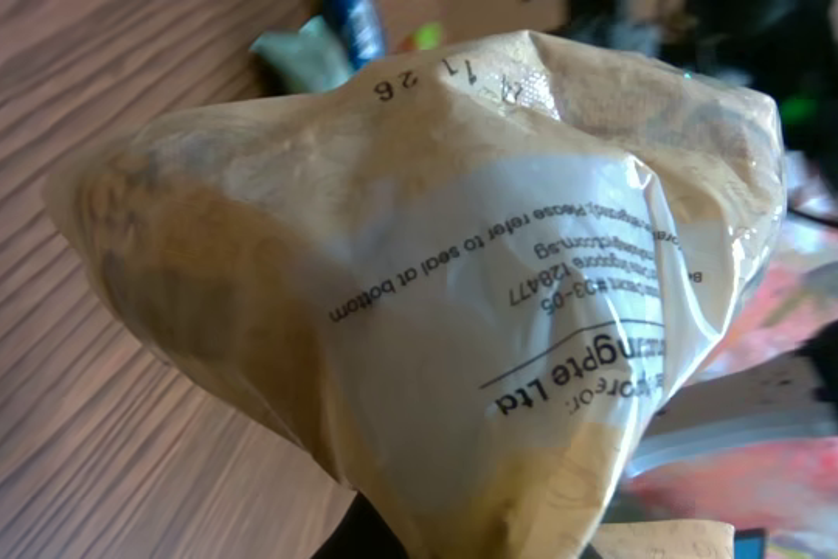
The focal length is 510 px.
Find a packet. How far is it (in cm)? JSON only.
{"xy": [432, 255], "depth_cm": 7.8}
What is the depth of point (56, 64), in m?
0.189
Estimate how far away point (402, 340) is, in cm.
7.7
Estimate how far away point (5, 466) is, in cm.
15.8
